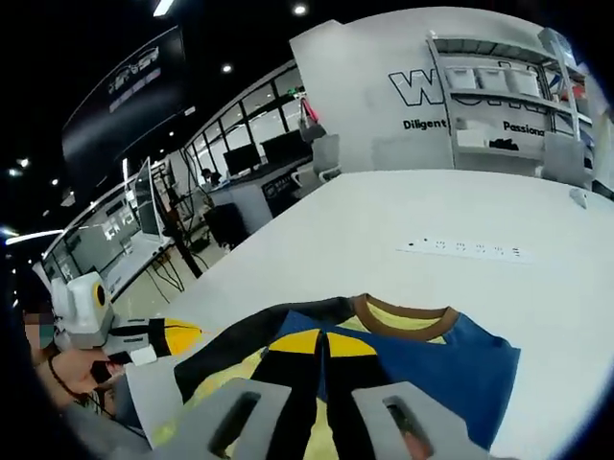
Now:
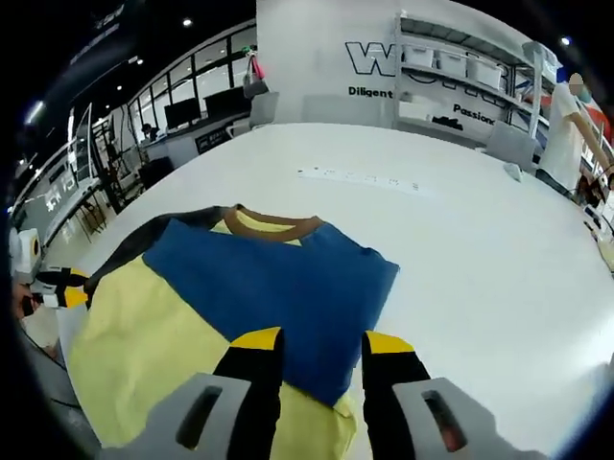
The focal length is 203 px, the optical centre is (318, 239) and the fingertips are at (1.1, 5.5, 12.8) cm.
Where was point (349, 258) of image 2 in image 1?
[487, 351]
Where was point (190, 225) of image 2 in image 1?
[313, 318]
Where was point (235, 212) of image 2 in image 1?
[365, 304]
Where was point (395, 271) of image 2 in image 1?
[518, 356]
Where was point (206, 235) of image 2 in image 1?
[339, 333]
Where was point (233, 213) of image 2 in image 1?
[364, 306]
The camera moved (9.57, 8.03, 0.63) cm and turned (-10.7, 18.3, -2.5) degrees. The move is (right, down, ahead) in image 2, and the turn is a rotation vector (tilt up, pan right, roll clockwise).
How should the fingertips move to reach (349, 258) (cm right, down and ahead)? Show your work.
In image 1: (487, 351)
Lens distortion: too large to triangulate
Depth by eye ≈ 21.1 cm
Right of the camera = (x − centre x) × depth ÷ focal length = (349 − 318) × 21.1 ÷ 203 = 3.2 cm
Down from the camera = (y − centre y) × depth ÷ focal length = (258 − 239) × 21.1 ÷ 203 = 2.0 cm
Offset = (right, down, depth) − fingertips = (3.2, 2.0, 21.1) − (1.1, 5.5, 12.8) = (2.1, -3.5, 8.3) cm
Would closing now pinch that exact spot? no
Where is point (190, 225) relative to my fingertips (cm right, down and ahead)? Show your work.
In image 1: (313, 318)
Lens distortion: too large to triangulate
Depth by eye ≈ 25.9 cm
Right of the camera ≈ -19.2 cm
Down from the camera ≈ -2.1 cm
Offset = (right, down, depth) − fingertips = (-19.2, -2.1, 25.9) − (1.1, 5.5, 12.8) = (-20.3, -7.6, 13.1) cm
Would closing now pinch that exact spot? no
